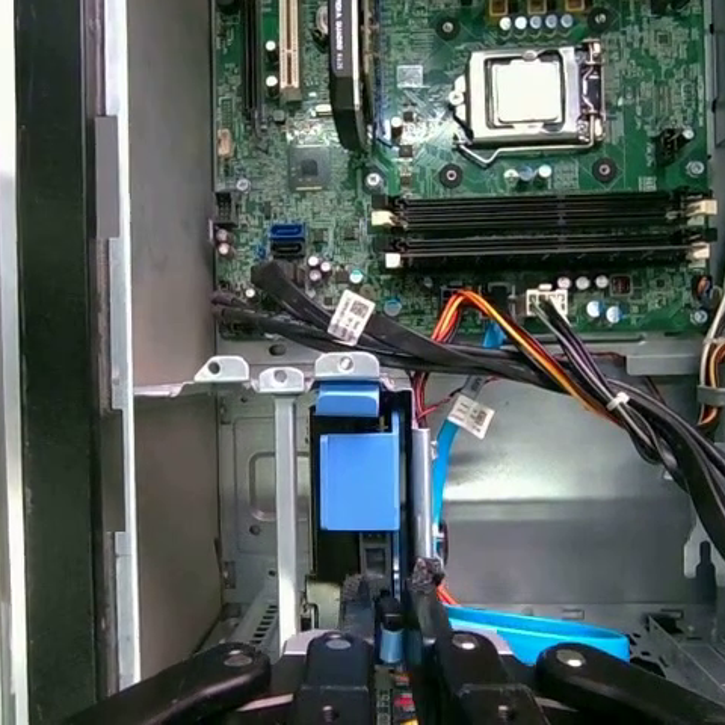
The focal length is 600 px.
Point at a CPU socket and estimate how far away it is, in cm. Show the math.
Position in the image: (535, 98)
Edges: (453, 111), (602, 97)
Size in pixels = √((602 − 453)² + (111 − 97)²) = 150 px
True size ≈ 7.2 cm
Depth = focal length × true size ÷ size in pixels = 600 × 7.2 ÷ 150 = 28.8 cm
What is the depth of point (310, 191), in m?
0.30
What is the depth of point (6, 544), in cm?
33.2
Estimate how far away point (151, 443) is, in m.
0.22
